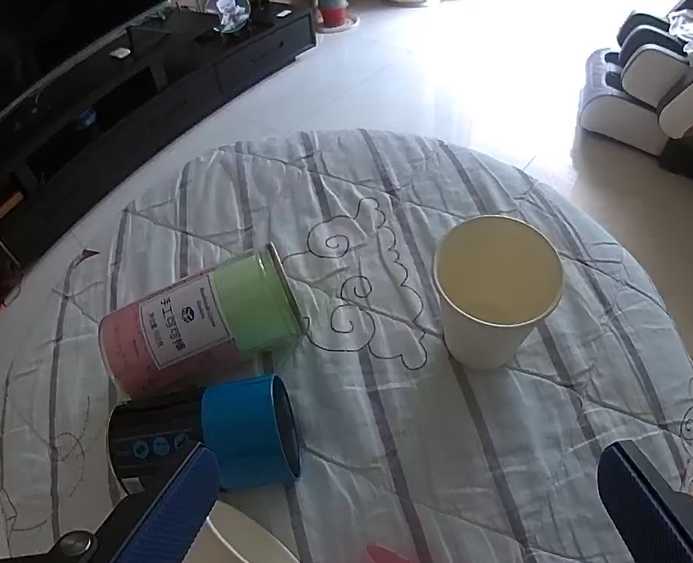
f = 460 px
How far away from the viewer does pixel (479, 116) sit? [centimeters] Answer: Approximately 158.4 centimeters.
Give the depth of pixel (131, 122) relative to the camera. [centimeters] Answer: About 145.2 centimeters.
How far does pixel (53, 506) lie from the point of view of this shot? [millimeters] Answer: Depth: 262 millimeters.
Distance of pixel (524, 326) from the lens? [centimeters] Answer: Around 22.2 centimeters.
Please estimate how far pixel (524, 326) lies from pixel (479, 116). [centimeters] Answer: About 155.5 centimeters.
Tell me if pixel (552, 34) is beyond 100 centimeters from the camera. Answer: yes
